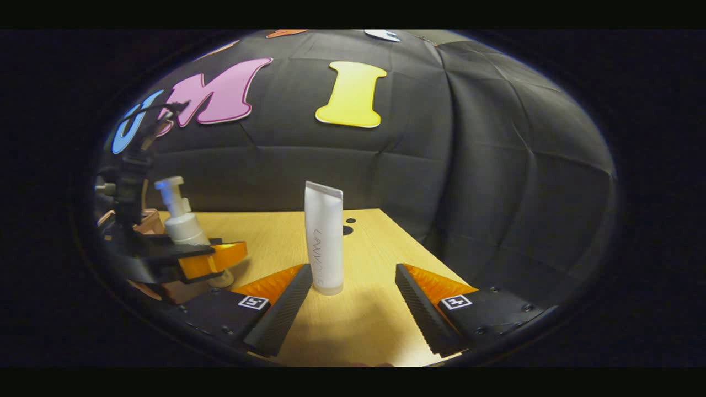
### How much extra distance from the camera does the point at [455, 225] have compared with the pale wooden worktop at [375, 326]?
0.446 m

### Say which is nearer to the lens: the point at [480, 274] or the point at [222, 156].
the point at [222, 156]

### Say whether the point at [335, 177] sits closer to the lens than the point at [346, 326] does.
nope

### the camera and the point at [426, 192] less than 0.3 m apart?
nope

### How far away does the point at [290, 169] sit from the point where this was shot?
0.403 m

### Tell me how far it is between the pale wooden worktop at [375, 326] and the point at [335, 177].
0.409 m

